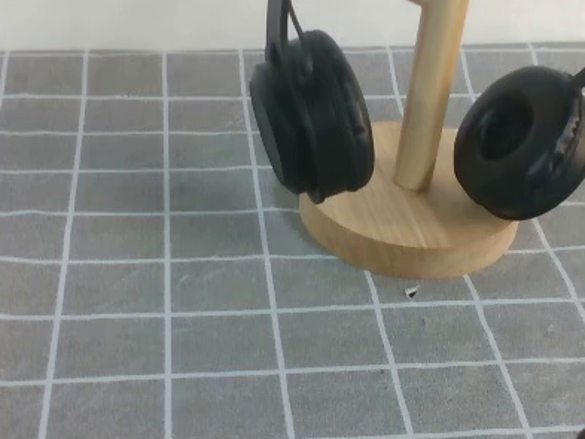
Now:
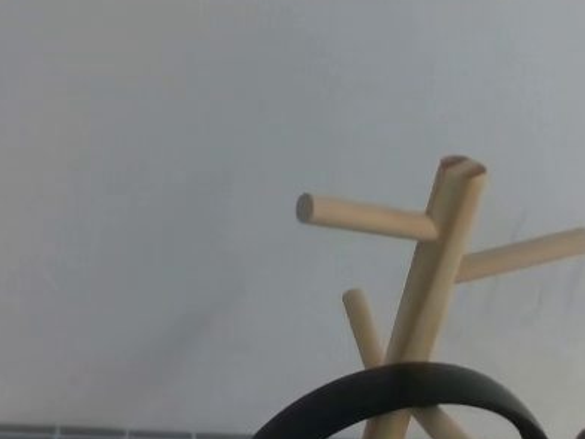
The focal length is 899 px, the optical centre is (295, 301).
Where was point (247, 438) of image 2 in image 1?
hidden
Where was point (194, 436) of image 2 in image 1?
[240, 50]
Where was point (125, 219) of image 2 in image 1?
out of view
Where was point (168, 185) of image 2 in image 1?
out of view
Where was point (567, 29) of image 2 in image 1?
out of view
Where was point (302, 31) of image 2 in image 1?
out of view
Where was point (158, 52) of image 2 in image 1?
out of view
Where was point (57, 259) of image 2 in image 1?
out of view
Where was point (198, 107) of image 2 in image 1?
out of view
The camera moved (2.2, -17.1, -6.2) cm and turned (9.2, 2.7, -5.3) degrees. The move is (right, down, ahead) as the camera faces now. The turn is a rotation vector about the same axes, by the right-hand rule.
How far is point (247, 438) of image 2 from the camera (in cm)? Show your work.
In image 1: hidden, so can't triangulate
Depth by eye: about 68.1 cm
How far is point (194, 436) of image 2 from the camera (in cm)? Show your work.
In image 1: (240, 50)
Lens distortion: small
With the camera's turn undone = (240, 50) rotated by (-9.2, -2.7, 5.3) degrees = (216, 194)
Disparity in y = 194 - 436 = -242 px
Pixels from centre = 194 - 301 = -107 px
Depth = (focal length * move down - pixels from centre * move ahead) / disparity = (899 * (-17.1) - (-107) * (-6.2)) / (-242) = (-15372.9 - 663.4) / (-242) = -16036.3 / (-242) = 66.3 cm
